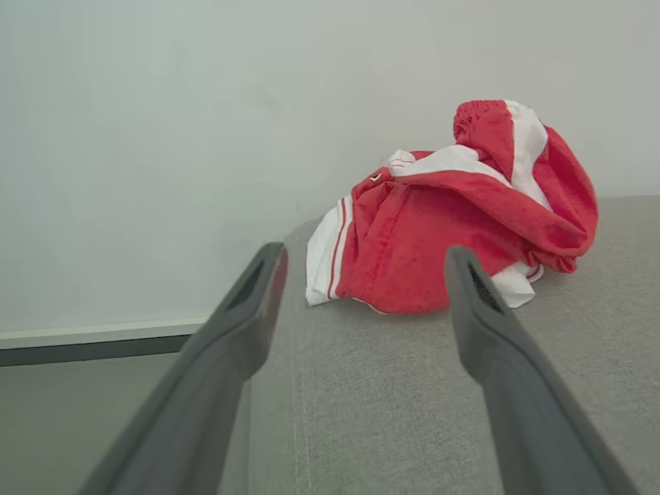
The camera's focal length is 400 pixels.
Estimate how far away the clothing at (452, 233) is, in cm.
31.2
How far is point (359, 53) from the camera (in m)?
0.518
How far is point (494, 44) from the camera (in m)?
0.544
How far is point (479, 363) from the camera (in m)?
0.082
